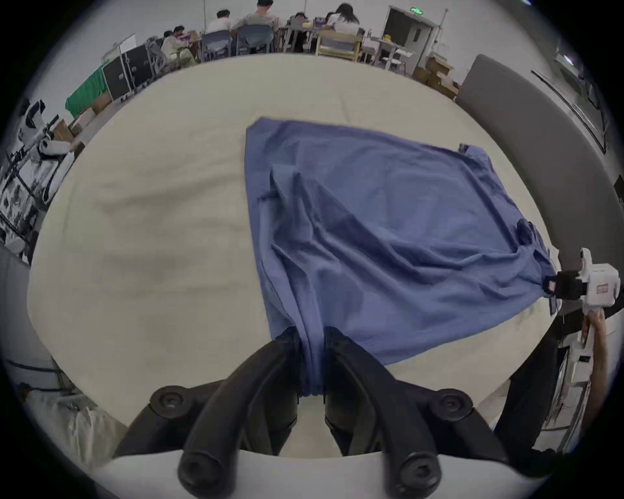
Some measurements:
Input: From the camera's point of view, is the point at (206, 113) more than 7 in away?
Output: yes
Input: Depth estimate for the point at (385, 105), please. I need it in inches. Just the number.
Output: 14
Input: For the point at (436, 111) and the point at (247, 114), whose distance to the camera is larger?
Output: point at (436, 111)
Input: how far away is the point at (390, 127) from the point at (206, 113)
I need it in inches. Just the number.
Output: 15
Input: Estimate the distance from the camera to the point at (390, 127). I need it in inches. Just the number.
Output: 12
